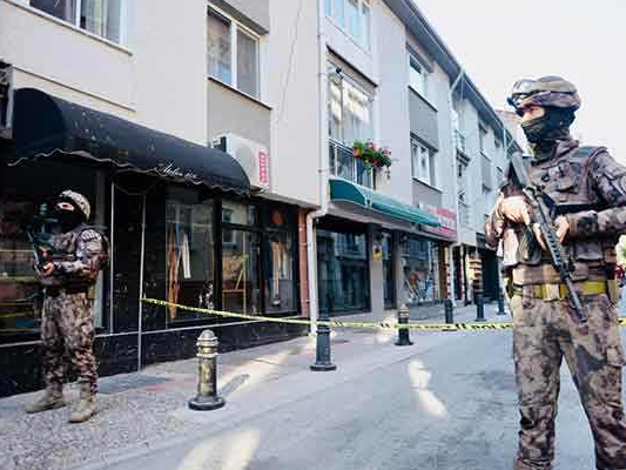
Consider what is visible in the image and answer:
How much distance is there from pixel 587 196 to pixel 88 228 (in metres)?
4.40

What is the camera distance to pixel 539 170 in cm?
274

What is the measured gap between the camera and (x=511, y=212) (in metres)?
2.68

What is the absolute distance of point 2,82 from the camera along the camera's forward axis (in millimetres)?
5704

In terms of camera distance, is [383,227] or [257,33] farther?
[383,227]

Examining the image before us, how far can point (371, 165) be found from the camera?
43.8 feet

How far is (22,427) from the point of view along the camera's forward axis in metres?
4.57

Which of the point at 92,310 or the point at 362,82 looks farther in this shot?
the point at 362,82

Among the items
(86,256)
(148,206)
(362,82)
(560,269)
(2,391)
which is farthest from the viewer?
(362,82)

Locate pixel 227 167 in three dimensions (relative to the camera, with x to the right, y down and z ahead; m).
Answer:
(-1.30, -1.03, 7.51)

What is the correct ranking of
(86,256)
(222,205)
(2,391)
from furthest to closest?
(222,205)
(2,391)
(86,256)

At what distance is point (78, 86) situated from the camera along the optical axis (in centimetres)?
644

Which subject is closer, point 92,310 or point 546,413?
point 546,413

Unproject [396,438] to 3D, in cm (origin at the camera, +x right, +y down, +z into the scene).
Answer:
(69, 168, 400)

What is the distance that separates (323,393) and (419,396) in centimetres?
116

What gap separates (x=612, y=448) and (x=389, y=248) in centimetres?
1353

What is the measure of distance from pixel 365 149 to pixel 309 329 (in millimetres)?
5034

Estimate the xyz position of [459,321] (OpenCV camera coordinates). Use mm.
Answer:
(4576, 2686, 14979)

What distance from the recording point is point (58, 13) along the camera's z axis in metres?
6.55

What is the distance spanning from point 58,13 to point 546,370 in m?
7.07

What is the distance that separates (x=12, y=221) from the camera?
6188 mm

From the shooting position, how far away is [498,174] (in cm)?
2814

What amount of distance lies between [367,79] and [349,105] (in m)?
1.33
